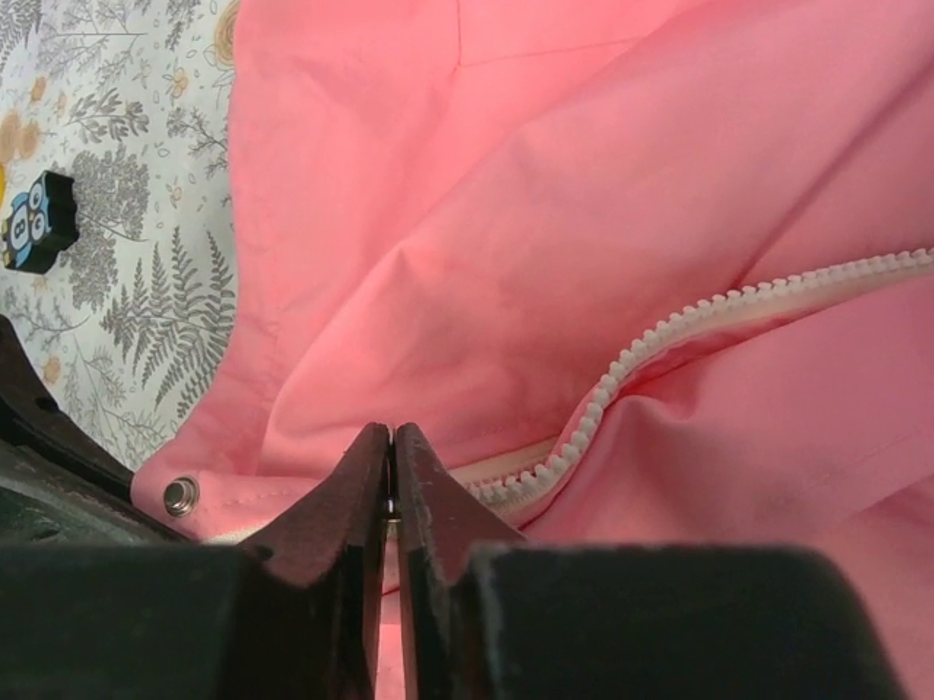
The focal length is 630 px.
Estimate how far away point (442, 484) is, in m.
0.103
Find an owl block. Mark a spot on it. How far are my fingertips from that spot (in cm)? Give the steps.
Where the fingertips would meet: pixel (391, 435), depth ~ 14.9 cm
Owl block: pixel (38, 229), depth ~ 40.7 cm
Forward = object depth - fingertip depth = 40.7 - 14.9 = 25.8 cm
Right of the fingertips ~ -23.1 cm
Down from the fingertips ~ -10.1 cm
Straight-line distance = sqrt(forward**2 + right**2 + down**2) = sqrt(25.8**2 + (-23.1)**2 + (-10.1)**2) = 36.1 cm
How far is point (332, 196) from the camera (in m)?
0.217
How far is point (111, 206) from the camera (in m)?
0.391
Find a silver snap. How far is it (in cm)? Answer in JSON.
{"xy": [184, 487], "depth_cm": 17.0}
